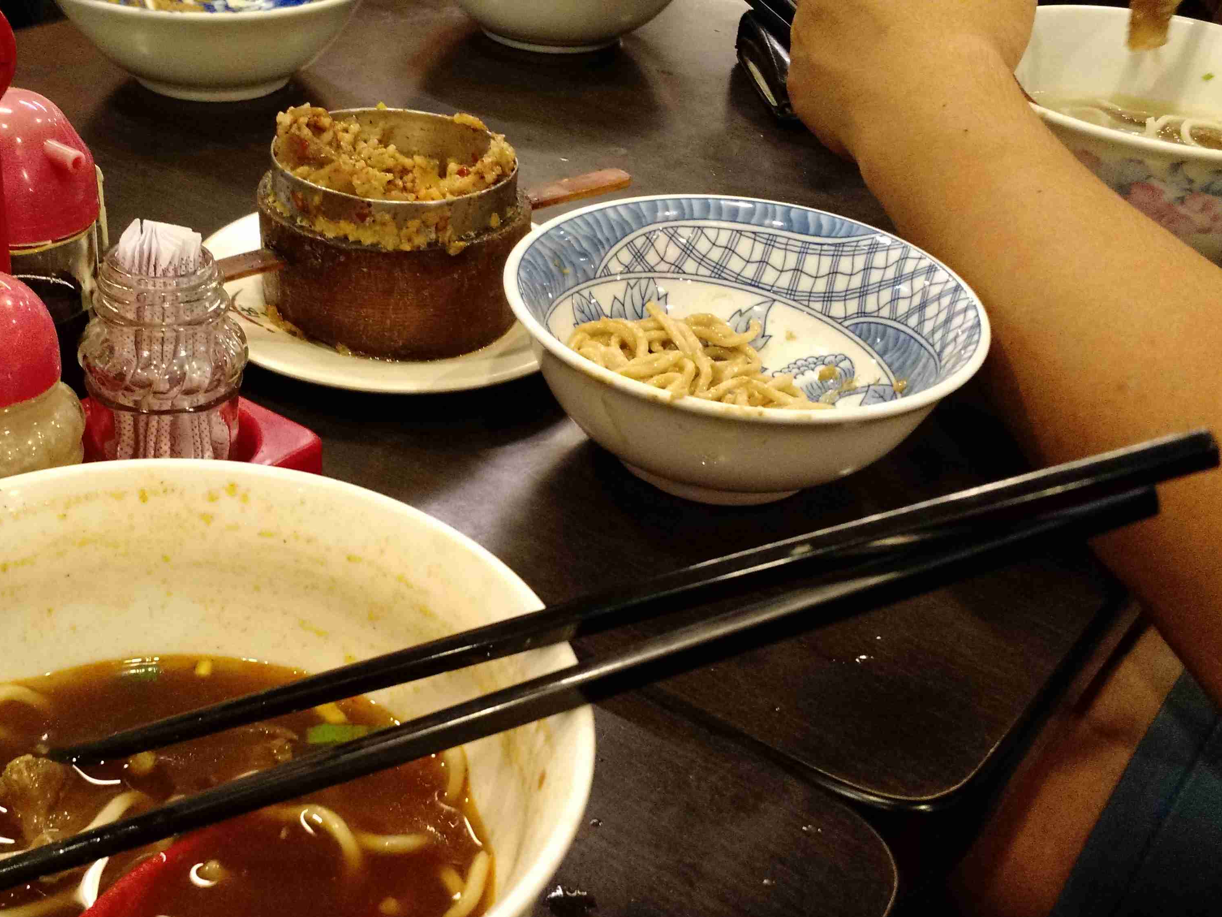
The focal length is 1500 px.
Determine the length of the white ceramic bowl at <743, 286>. No need to be exact. -> Somewhere around 0.16 m.
Find the distance between the white ceramic bowl at <743, 286> and the camera. No need to be exact. -> About 0.54 m.
